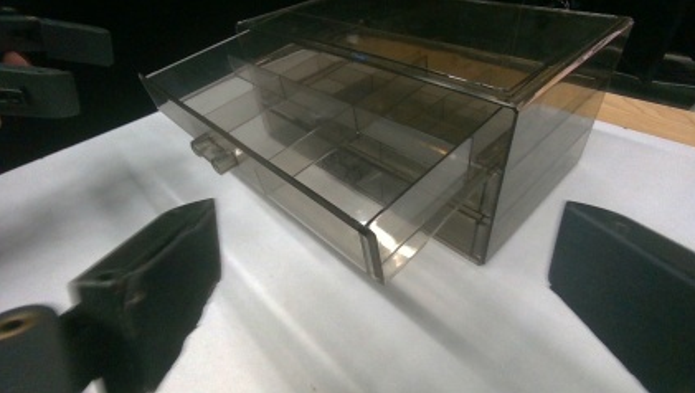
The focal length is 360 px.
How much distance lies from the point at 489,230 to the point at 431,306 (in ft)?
0.169

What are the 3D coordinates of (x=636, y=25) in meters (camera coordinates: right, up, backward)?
(1.075, 0.636, -1.324)

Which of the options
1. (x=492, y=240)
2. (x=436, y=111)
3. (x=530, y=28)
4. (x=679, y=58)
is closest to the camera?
(x=436, y=111)

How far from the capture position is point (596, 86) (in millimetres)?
207

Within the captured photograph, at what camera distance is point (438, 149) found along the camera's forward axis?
0.607 feet

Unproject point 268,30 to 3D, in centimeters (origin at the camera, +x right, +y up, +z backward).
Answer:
(-5.8, 12.1, -26.1)

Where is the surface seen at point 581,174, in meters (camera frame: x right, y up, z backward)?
(0.169, 0.016, -0.257)

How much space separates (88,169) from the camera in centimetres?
34.4

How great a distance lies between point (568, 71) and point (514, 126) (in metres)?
0.048

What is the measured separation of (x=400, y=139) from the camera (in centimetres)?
20.4

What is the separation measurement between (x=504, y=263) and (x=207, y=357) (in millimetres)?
174

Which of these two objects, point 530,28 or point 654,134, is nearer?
point 530,28

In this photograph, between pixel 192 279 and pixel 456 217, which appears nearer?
pixel 192 279

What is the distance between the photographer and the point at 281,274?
0.732ft

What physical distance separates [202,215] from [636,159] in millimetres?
307

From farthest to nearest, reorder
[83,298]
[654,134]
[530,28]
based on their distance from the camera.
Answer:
[654,134]
[530,28]
[83,298]

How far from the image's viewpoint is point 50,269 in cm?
25.1

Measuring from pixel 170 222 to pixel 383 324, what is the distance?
0.143 meters

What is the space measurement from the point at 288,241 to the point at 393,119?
107 mm

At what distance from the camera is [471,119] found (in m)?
0.161

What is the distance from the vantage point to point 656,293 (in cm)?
6.4

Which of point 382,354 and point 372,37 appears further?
point 372,37

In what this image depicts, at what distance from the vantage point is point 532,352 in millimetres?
171
